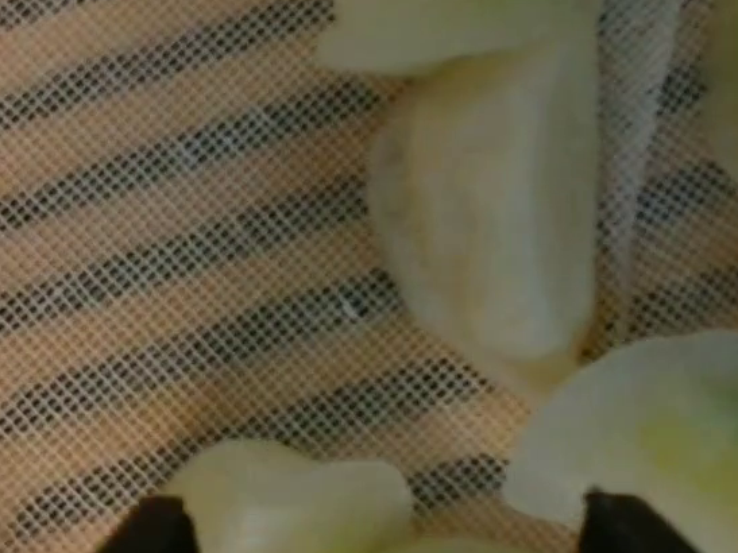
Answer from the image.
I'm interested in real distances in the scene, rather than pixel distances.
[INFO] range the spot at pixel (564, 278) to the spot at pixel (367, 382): 3.2 cm.
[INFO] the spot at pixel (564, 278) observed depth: 14.9 cm.
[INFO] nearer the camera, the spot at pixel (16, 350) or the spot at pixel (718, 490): The spot at pixel (718, 490).
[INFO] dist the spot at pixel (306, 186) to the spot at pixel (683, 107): 5.2 cm.
